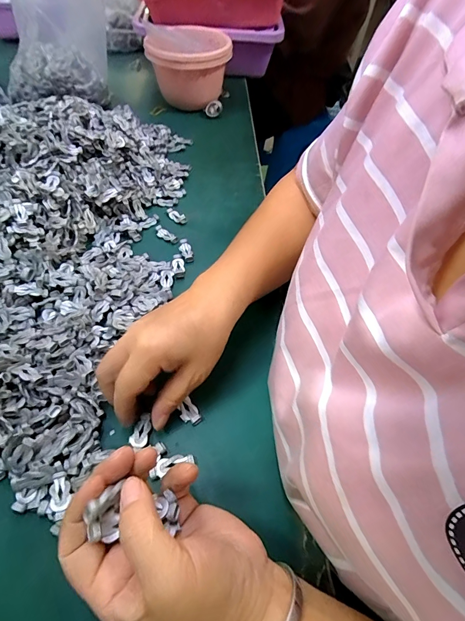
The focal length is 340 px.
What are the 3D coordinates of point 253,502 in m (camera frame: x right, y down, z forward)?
(0.016, 0.147, 0.260)

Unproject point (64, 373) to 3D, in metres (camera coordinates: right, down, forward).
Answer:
(-0.147, 0.055, 0.297)

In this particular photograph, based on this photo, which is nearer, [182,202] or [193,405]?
[193,405]

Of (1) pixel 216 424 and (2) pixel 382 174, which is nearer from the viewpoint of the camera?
(2) pixel 382 174

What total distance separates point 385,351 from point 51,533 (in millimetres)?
258

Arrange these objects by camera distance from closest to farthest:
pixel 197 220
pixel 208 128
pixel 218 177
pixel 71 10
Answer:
pixel 197 220 → pixel 218 177 → pixel 208 128 → pixel 71 10

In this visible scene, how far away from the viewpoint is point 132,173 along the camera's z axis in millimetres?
472

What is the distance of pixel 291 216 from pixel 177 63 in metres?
0.401

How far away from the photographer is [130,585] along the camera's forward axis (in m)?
0.170

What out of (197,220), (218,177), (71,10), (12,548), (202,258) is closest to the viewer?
(12,548)

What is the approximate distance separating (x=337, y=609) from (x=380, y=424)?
0.377ft

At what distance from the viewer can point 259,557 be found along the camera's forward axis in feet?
0.634

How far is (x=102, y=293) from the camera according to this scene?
0.359 meters

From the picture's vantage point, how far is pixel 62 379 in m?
0.297

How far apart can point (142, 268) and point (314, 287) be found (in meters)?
0.222

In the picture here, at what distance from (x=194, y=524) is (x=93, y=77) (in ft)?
2.059

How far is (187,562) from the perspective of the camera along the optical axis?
15.9 centimetres

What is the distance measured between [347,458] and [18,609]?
23.2 cm

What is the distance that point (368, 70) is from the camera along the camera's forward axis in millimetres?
218

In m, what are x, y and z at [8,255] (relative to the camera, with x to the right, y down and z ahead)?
(-0.238, -0.058, 0.360)

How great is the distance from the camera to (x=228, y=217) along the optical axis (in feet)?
1.537

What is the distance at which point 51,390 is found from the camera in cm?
29.2

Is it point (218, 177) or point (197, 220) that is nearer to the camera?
point (197, 220)
